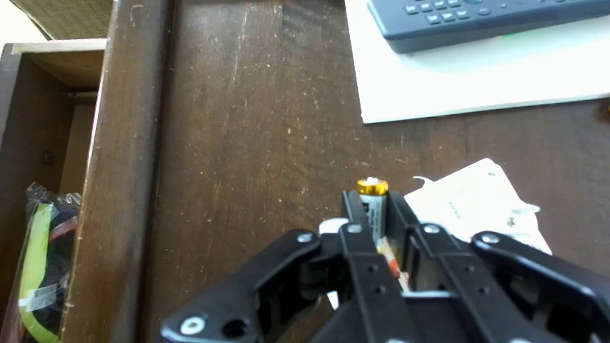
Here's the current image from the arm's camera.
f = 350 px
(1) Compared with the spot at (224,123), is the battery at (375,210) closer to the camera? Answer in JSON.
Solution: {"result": true}
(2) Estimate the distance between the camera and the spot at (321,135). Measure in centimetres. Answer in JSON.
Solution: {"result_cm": 24.6}
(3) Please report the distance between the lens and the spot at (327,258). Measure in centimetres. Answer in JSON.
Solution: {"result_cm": 11.9}
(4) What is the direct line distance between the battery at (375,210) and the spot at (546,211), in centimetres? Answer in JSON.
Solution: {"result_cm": 13.9}
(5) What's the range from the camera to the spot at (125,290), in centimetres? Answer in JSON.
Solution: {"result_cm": 20.7}
